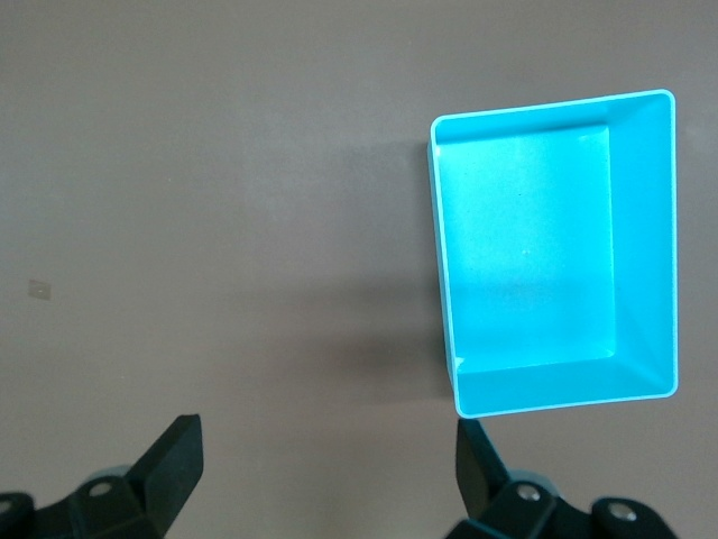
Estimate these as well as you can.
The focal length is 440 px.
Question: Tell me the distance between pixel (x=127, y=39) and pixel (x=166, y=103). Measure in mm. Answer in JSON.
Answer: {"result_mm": 86}

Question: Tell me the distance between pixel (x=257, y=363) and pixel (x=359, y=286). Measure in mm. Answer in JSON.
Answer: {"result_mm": 168}

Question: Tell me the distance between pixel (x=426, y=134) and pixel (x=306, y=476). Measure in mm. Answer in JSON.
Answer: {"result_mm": 476}

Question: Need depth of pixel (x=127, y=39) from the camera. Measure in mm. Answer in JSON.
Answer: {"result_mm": 515}

